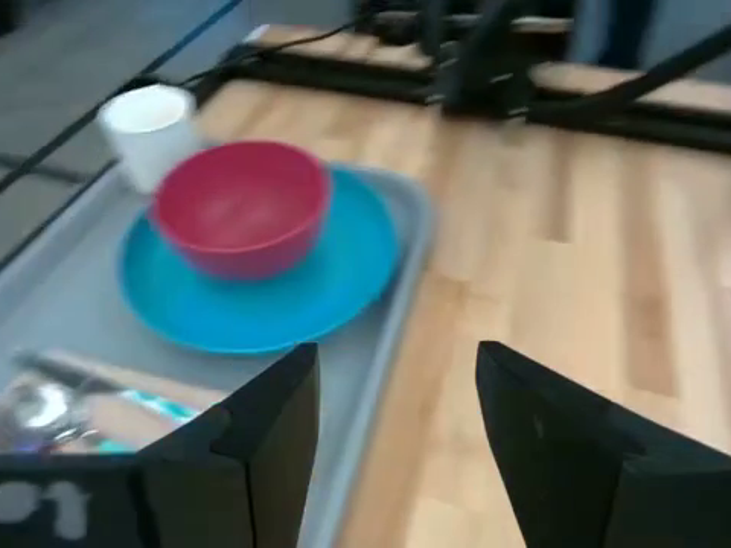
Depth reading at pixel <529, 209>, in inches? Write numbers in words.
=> Twenty-one inches
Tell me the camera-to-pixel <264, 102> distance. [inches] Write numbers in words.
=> Twenty-seven inches
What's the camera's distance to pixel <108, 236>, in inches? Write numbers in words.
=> Twenty inches
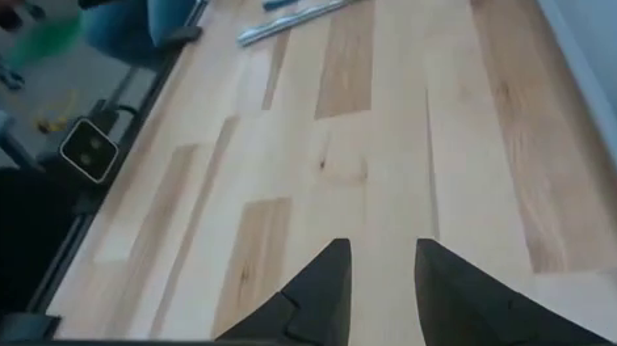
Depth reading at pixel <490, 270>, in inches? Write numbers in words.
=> Eight inches
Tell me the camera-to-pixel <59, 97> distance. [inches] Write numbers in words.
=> One hundred six inches
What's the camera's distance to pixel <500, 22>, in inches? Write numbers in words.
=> Thirteen inches
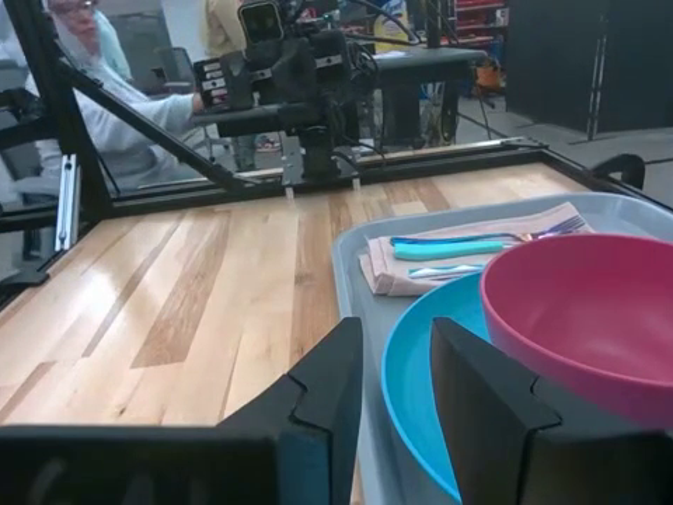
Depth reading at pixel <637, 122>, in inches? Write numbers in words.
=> One hundred forty-seven inches
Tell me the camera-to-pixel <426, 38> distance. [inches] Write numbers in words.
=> Fifty-six inches
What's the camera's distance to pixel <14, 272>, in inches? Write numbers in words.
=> Twenty-three inches
